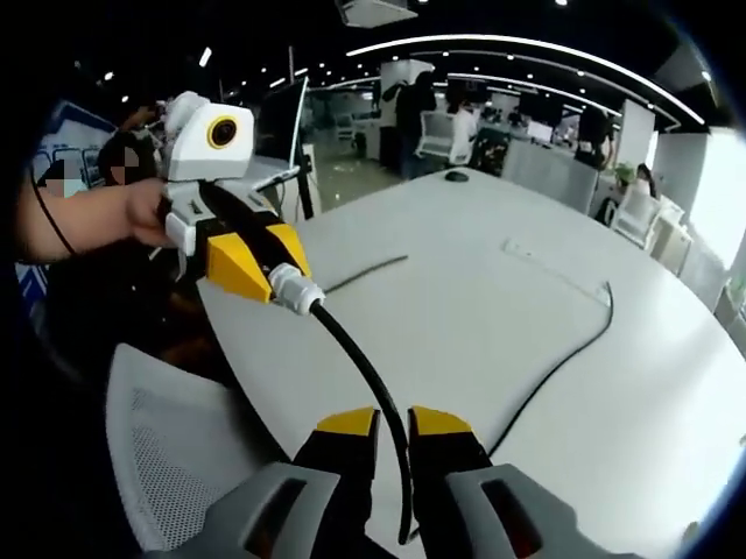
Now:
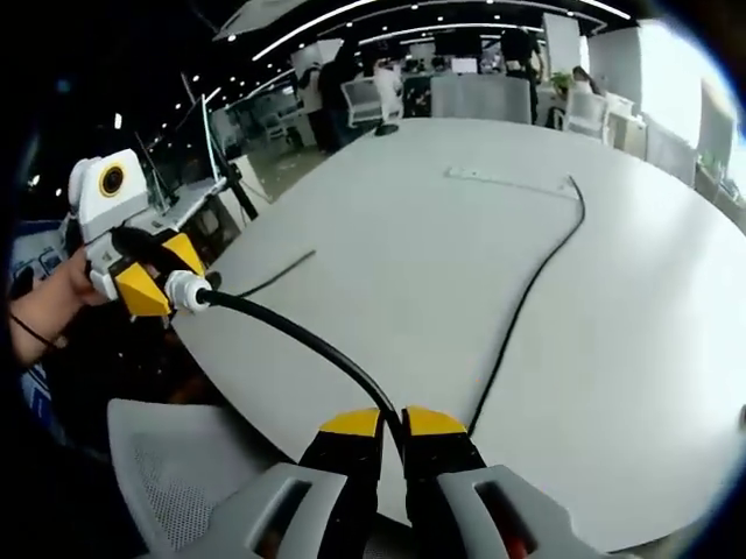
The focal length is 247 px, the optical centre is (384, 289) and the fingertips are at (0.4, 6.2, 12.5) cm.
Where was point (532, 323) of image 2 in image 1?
[543, 405]
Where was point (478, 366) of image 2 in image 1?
[492, 423]
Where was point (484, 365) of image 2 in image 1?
[497, 424]
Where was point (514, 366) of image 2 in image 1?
[520, 434]
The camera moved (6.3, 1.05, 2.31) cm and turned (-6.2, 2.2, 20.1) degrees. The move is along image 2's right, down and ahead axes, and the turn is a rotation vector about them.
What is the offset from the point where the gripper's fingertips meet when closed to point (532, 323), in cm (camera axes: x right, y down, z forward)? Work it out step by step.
In image 1: (543, 405)
Lens distortion: too large to triangulate
Depth ≈ 24.9 cm
Right of the camera ≈ 17.2 cm
Down from the camera ≈ 3.9 cm
Offset = (right, down, depth) − fingertips = (17.2, 3.9, 24.9) − (0.4, 6.2, 12.5) = (16.8, -2.3, 12.4) cm
Between the fingers? no
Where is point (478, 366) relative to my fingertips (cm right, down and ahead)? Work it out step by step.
In image 1: (492, 423)
Lens distortion: too large to triangulate
Depth ≈ 23.6 cm
Right of the camera ≈ 9.8 cm
Down from the camera ≈ 8.0 cm
Offset = (right, down, depth) − fingertips = (9.8, 8.0, 23.6) − (0.4, 6.2, 12.5) = (9.4, 1.8, 11.1) cm
Between the fingers? no
